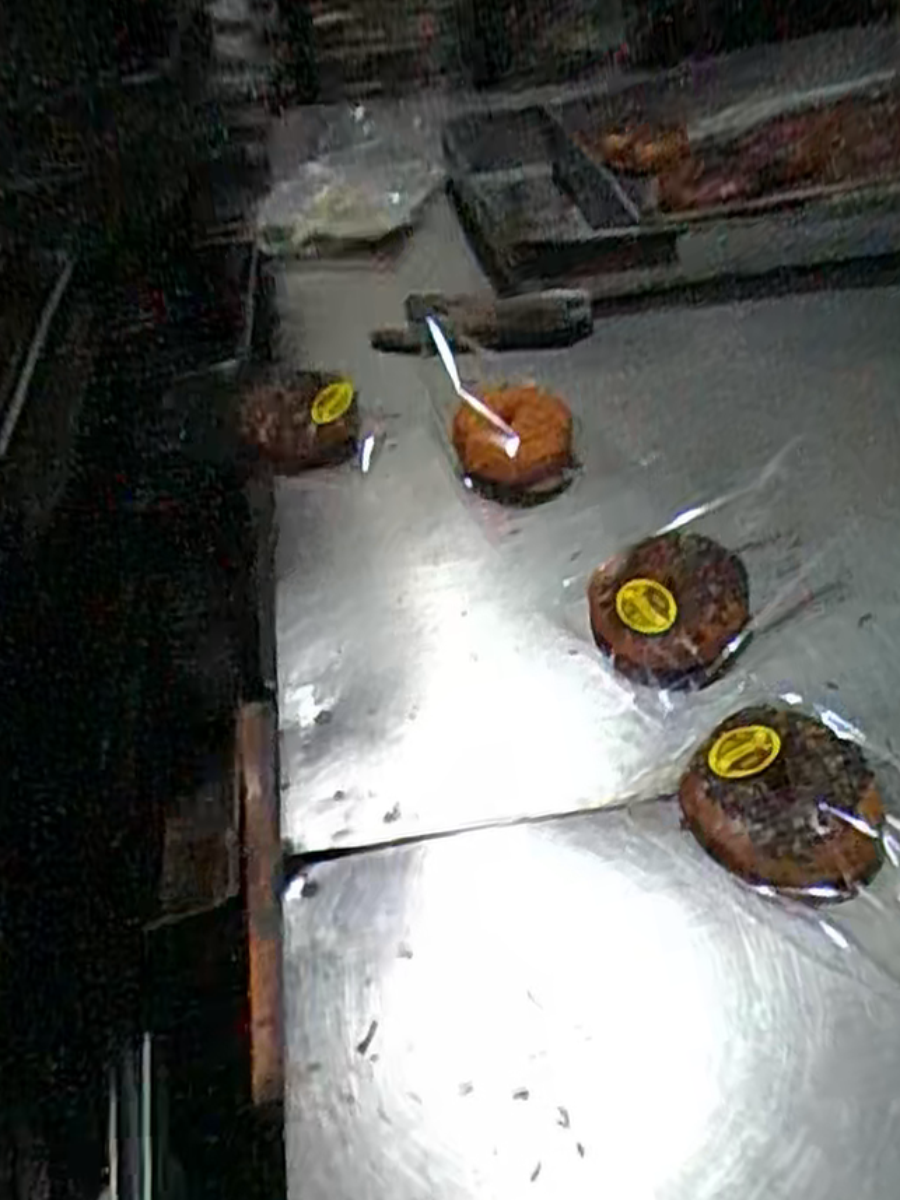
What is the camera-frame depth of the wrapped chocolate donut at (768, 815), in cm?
55.6
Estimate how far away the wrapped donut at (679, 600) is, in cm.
66.4
